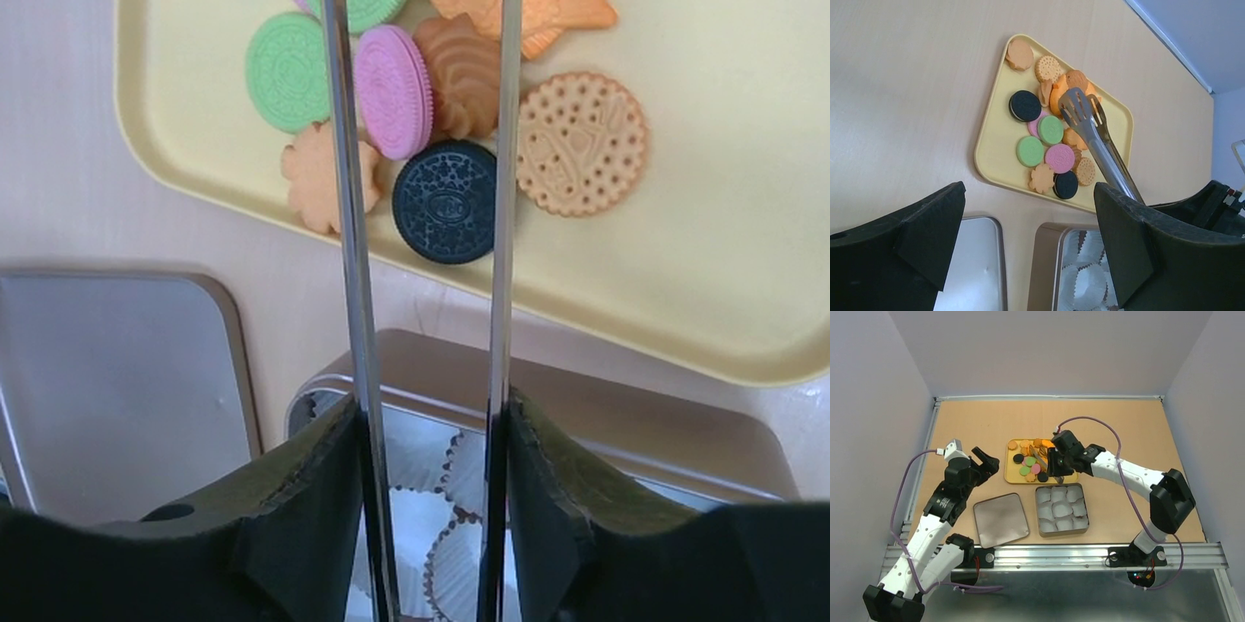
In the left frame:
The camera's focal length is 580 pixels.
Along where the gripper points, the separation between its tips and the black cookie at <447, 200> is 0.094 meters.
